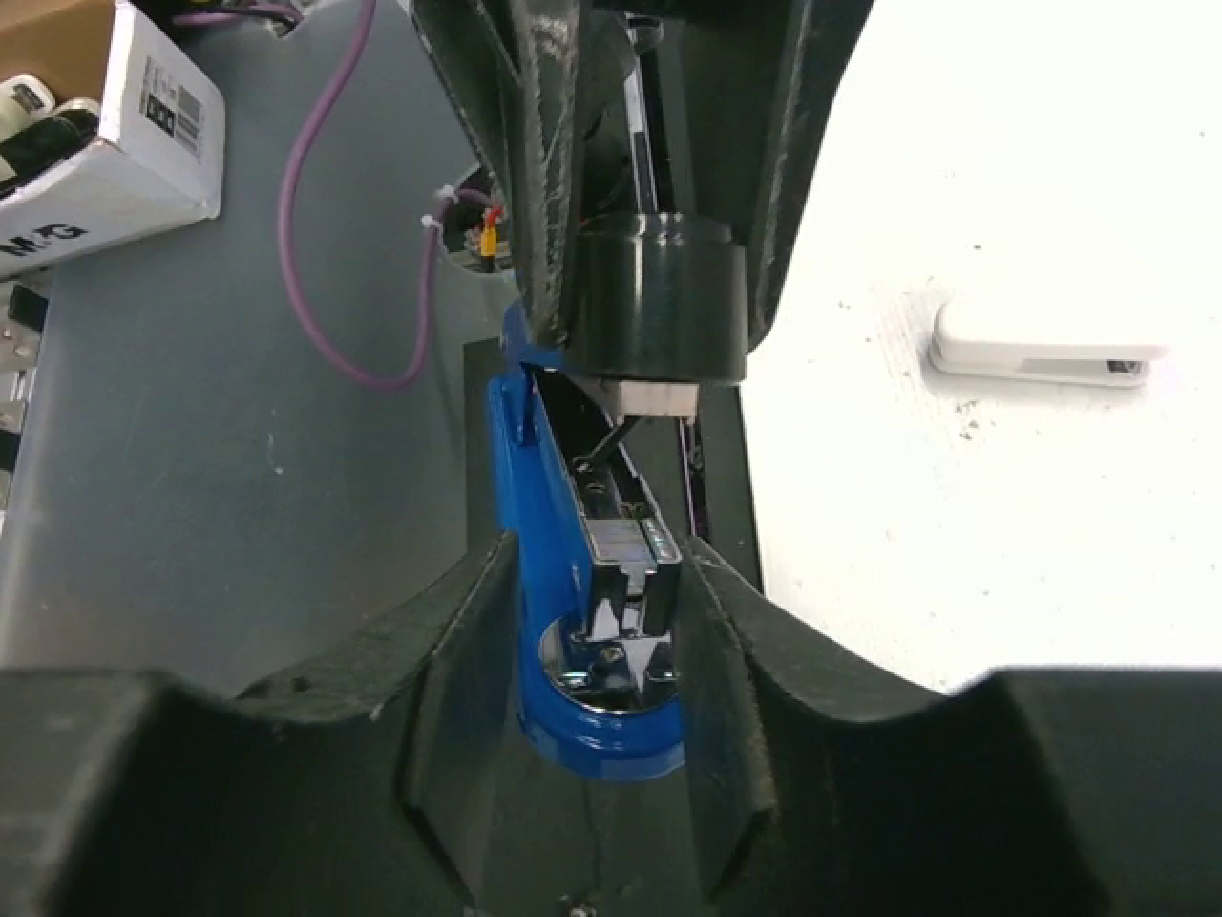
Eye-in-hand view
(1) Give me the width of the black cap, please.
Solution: 25 millimeters
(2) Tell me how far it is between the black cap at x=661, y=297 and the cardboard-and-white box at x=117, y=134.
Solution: 552 millimeters
